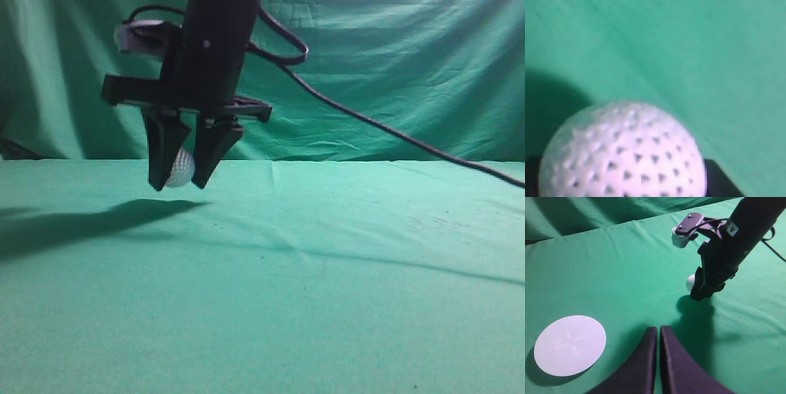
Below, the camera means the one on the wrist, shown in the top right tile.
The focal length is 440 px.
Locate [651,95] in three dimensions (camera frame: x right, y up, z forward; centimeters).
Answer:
(-0.1, 0.1, 15.2)

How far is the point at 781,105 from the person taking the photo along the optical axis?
15.2 centimetres

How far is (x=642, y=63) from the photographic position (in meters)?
0.152

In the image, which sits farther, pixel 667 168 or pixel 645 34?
pixel 645 34

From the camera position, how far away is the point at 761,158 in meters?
0.153

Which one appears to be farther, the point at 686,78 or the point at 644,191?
the point at 686,78

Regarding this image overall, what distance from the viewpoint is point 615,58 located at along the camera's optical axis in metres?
0.152

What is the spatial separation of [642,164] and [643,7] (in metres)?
0.072

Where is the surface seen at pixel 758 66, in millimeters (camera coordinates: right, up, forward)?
(34, 11, 151)

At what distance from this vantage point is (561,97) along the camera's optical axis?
15.2cm

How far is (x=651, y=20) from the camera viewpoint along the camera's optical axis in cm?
15.1

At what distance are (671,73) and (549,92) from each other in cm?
4.3

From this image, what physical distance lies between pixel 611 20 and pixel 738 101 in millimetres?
51

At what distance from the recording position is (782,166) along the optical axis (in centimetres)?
15.3

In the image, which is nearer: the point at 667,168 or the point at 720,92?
the point at 667,168

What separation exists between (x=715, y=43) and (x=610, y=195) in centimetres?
7.6

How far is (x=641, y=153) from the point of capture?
9.6 centimetres

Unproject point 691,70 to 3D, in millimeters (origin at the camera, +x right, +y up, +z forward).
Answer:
(12, 9, 152)

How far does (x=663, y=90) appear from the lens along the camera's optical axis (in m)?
0.152

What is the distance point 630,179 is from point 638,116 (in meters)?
0.015
